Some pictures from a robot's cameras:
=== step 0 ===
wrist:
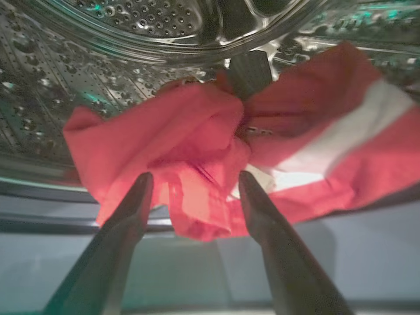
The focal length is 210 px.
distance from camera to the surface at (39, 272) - 13.9 cm
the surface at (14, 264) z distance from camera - 13.5 cm
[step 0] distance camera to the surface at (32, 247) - 14.5 cm
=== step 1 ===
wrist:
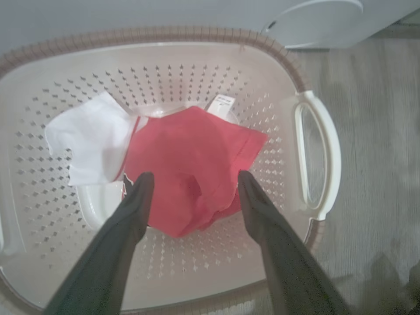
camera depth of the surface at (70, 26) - 18.4 cm
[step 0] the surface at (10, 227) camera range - 14.6 cm
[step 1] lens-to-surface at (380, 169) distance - 43.8 cm
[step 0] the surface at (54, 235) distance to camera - 15.7 cm
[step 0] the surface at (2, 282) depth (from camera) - 12.6 cm
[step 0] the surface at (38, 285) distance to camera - 13.4 cm
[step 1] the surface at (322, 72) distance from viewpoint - 40.0 cm
